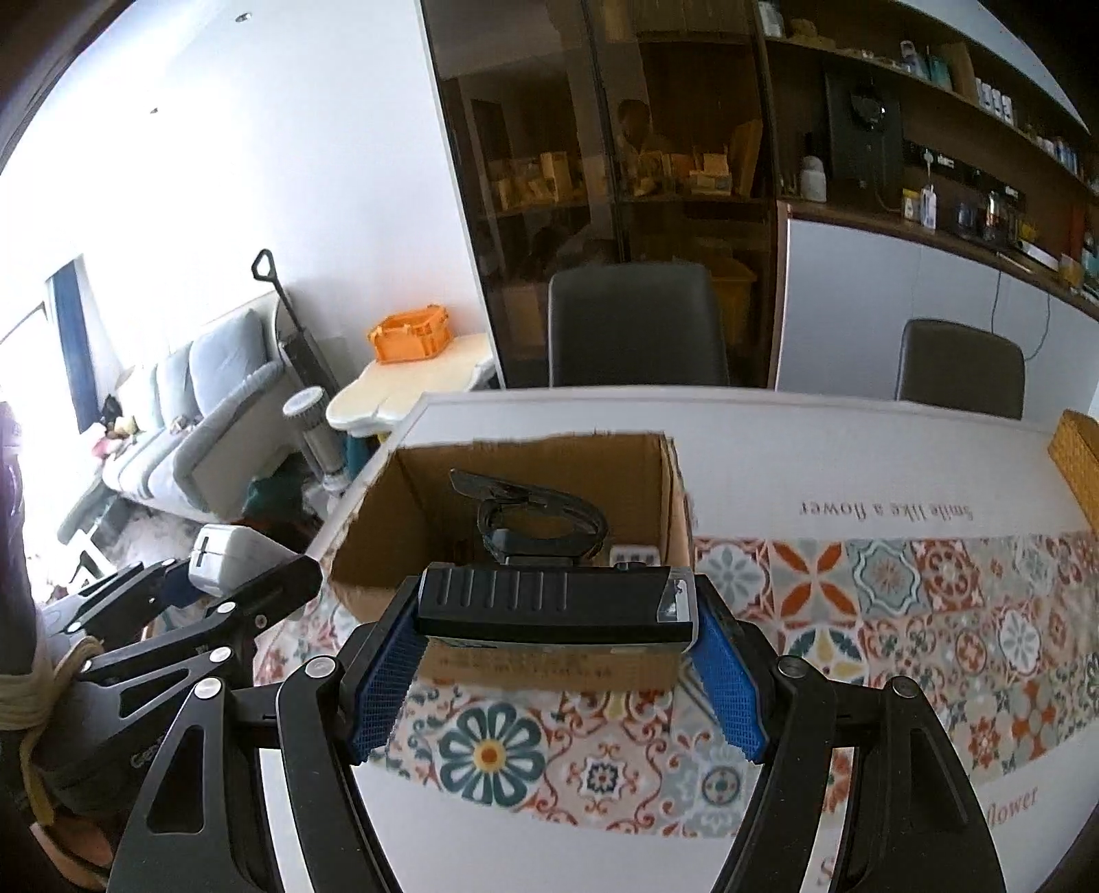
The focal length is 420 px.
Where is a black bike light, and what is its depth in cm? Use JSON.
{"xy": [557, 602], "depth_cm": 10.4}
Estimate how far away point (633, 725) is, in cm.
29.1
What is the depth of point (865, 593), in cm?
32.8
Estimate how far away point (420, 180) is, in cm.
126.0
